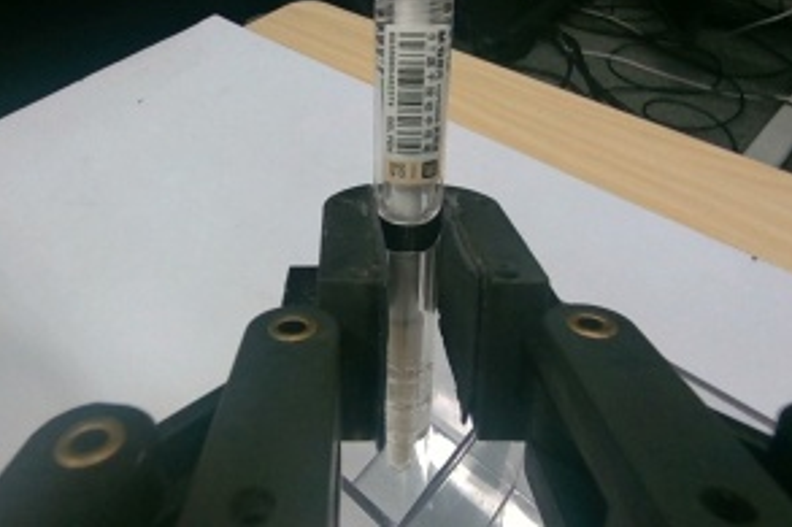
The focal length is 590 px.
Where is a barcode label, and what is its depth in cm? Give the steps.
Location: (412, 44)
Edge pixels: (414, 25), (414, 182)
Size in pixels = 182 - 25 = 157 px
Physical size ~ 2.3 cm
Distance = focal length * physical size / size in pixels = 590 * 2.3 / 157 = 8.6 cm
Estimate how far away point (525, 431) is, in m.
0.078
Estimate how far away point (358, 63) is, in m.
0.432
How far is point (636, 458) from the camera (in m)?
0.050
